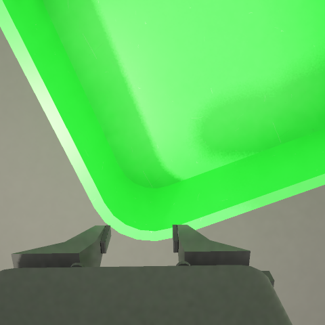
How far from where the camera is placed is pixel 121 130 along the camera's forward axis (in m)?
0.253

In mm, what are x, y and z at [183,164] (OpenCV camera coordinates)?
(19, 2, 263)

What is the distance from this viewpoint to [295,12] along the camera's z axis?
225 millimetres

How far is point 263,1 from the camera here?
223 mm

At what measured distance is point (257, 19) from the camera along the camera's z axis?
8.93 inches

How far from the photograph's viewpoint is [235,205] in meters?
0.193

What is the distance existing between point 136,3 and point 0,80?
0.424 ft

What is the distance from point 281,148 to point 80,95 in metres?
0.177

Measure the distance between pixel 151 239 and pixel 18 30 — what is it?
15.2cm

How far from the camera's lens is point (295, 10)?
22.5 cm

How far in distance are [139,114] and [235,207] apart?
0.376 ft

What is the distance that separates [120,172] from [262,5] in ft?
0.590

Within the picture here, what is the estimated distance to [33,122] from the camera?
9.97 inches

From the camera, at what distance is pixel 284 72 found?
0.239 metres

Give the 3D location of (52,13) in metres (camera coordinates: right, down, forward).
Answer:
(-0.086, -0.116, 0.224)

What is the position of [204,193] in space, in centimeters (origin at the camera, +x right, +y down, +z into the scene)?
(3.4, 2.5, 22.7)

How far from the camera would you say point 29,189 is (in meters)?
0.273
